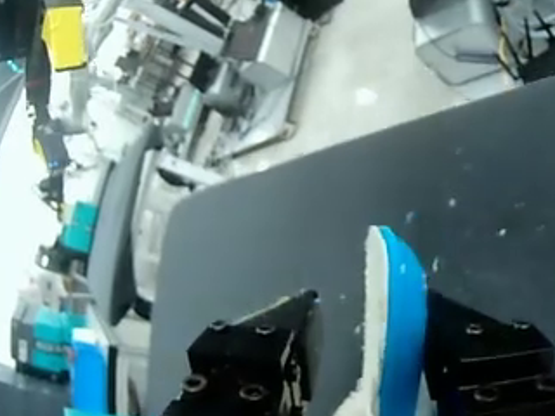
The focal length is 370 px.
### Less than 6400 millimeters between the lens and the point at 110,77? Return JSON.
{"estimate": true}

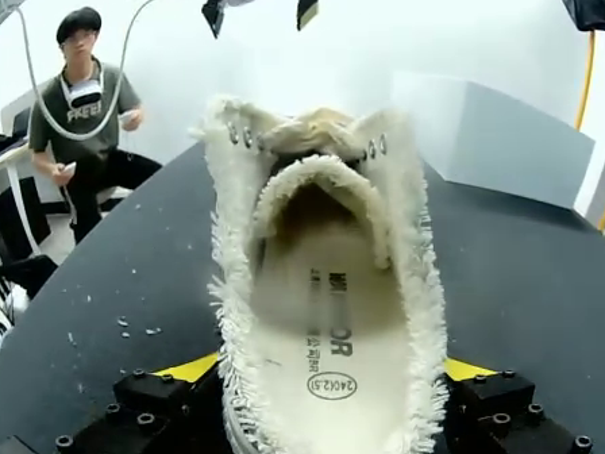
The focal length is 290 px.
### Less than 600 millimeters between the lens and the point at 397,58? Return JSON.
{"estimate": false}

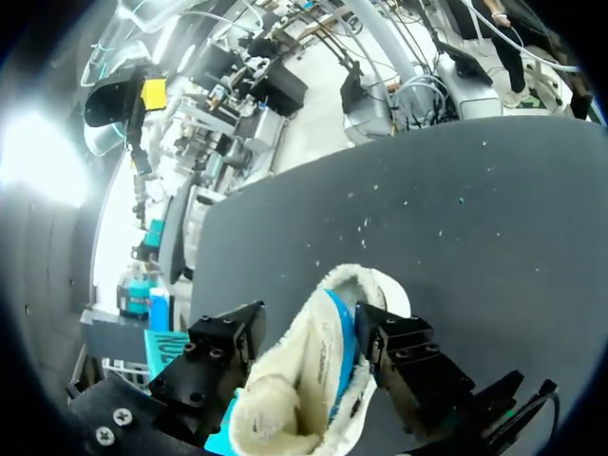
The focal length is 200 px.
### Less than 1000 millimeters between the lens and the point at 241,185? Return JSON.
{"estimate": false}

